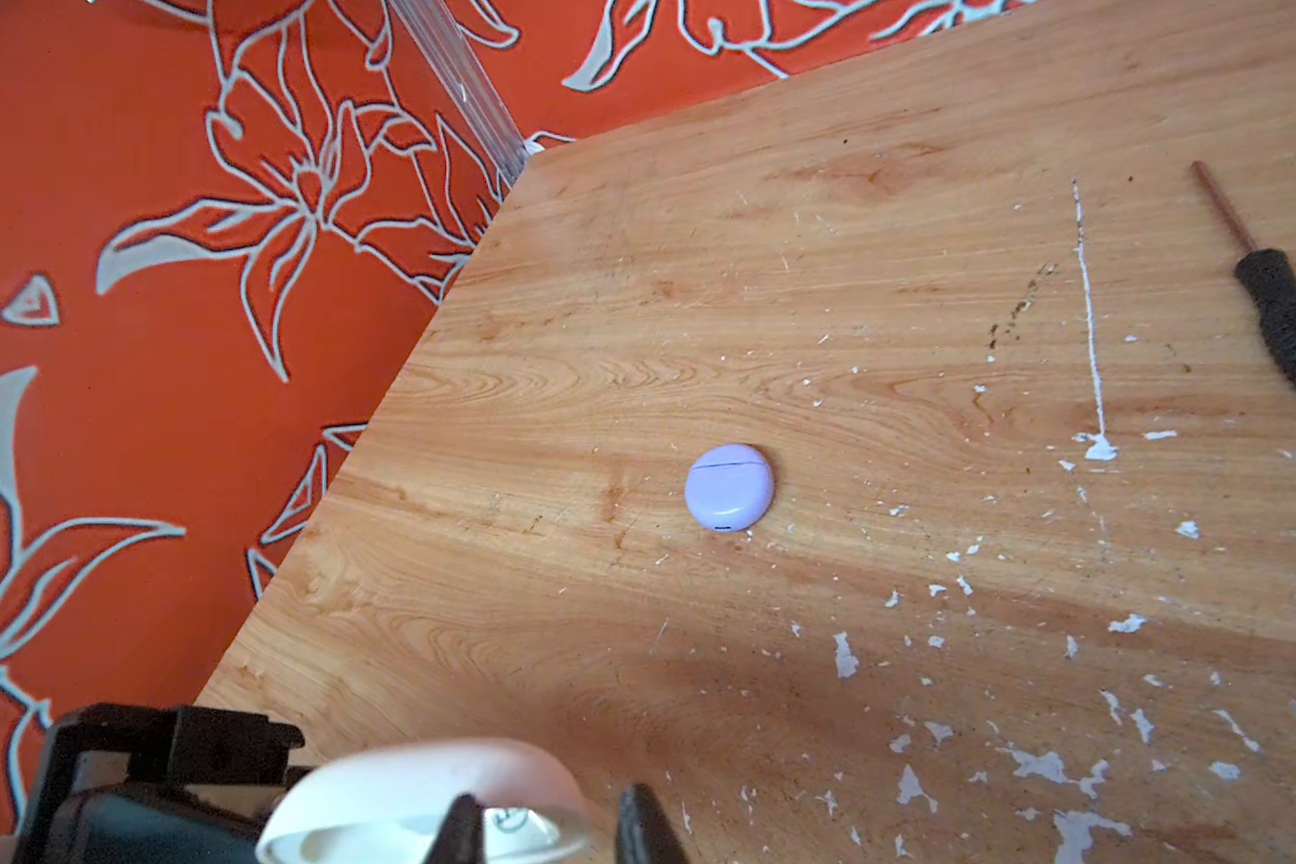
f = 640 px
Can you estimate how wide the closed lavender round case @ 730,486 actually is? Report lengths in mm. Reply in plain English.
To fit around the closed lavender round case @ 730,486, the fingers should spread 48 mm.
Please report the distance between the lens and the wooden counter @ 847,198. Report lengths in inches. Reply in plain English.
The camera sees the wooden counter @ 847,198 at a depth of 18.0 in.
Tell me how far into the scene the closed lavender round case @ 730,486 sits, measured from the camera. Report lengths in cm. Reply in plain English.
Looking through the camera, the closed lavender round case @ 730,486 is about 35.4 cm away.
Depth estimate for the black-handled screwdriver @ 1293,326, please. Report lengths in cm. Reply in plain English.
The depth of the black-handled screwdriver @ 1293,326 is 25.9 cm.
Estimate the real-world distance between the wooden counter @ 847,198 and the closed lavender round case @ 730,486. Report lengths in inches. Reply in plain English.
Between the wooden counter @ 847,198 and the closed lavender round case @ 730,486, the distance is 9.5 in.
